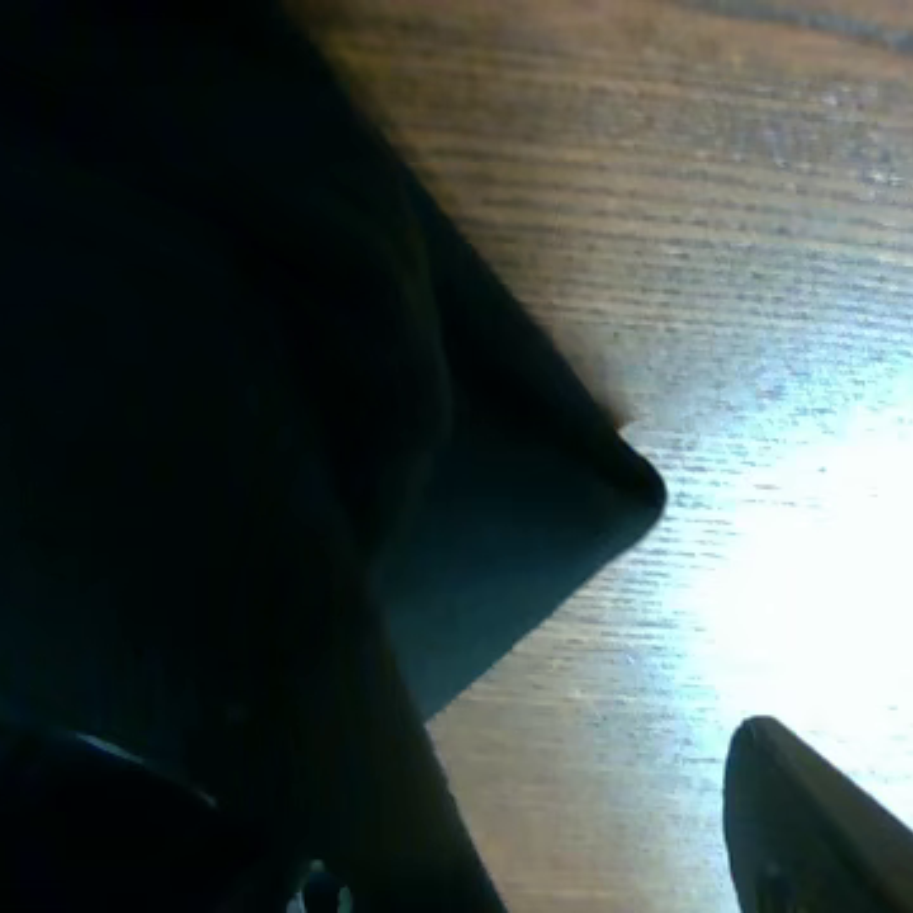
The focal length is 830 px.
[request] For alignment with the black fabric located at (173, 422), how should the TCP move sideways and vertically in the tool frame? Roughly is fine. Answer in a sentence.
[reply] Go 5 cm left and 3 cm up.
[request] find the forward offset of the black fabric located at (173, 422) from the fingertips along the gripper's pointing direction
Roughly is fine. Tell me briefly.
[reply] Around 4 cm forward.
